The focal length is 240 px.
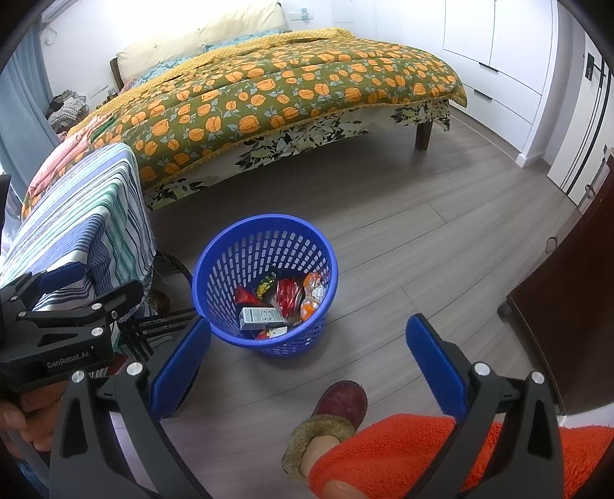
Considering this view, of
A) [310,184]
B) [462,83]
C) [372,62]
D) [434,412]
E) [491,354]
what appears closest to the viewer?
[434,412]

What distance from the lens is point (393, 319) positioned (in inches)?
22.41

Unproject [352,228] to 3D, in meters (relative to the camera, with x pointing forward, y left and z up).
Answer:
(0.744, -0.149, 0.083)

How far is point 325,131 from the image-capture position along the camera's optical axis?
705 mm

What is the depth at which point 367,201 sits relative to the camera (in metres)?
0.81

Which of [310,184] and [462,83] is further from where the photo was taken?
[462,83]

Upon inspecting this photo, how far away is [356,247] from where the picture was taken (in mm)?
701

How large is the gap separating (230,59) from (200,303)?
107.5 cm

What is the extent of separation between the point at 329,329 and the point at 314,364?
0.321 feet

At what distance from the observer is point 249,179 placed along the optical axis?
0.93m

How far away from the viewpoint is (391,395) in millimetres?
464

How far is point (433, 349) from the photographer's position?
3.22 inches

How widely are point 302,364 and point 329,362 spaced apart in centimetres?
6.7

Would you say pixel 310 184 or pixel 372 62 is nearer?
pixel 372 62

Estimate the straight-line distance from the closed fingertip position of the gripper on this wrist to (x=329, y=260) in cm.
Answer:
27.5

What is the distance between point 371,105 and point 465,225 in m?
0.53

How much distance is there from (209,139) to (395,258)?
1.985 feet

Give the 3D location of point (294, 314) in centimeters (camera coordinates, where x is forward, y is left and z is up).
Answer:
(49.8, 2.6, -12.9)

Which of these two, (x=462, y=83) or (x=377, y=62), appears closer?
(x=377, y=62)

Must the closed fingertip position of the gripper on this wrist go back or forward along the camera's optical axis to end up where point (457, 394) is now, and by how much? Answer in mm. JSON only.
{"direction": "back", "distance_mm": 71}

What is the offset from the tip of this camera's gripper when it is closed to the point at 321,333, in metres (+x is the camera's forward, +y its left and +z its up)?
(0.434, -0.036, -0.159)

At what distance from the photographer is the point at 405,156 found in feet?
3.14

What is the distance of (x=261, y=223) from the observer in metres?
0.46

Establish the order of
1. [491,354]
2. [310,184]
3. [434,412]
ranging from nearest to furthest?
[434,412] → [491,354] → [310,184]

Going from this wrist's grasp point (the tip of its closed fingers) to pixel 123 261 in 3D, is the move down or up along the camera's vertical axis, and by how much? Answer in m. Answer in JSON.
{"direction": "up", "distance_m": 0.025}

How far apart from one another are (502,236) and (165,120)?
3.839 ft

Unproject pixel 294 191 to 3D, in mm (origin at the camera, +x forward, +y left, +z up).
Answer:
(863, 45, 235)
